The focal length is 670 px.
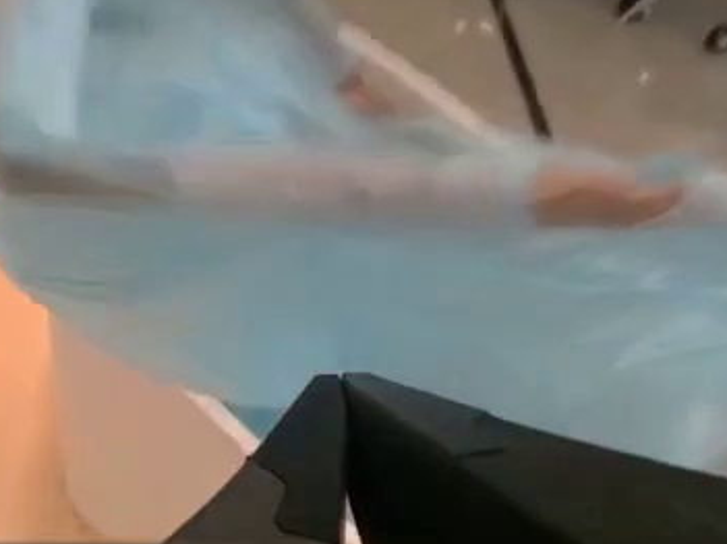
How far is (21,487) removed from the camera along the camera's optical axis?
15.64 inches

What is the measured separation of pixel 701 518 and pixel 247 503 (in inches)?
1.51

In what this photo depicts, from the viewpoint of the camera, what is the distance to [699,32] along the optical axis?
3217 millimetres

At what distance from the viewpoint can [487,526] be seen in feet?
0.205

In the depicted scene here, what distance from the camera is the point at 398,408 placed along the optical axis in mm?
87

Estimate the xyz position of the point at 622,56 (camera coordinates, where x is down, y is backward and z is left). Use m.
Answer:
(-0.856, -2.826, -1.014)

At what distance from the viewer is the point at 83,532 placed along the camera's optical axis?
398mm

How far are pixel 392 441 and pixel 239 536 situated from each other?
26 millimetres

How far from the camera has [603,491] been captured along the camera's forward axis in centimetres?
5.8

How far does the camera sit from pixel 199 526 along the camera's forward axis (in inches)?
2.38

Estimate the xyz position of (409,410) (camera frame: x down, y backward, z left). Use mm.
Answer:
(18, -86, -5)

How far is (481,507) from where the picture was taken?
63mm

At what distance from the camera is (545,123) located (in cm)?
236.2

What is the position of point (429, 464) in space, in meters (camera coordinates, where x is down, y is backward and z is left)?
(0.021, -0.074, -0.007)
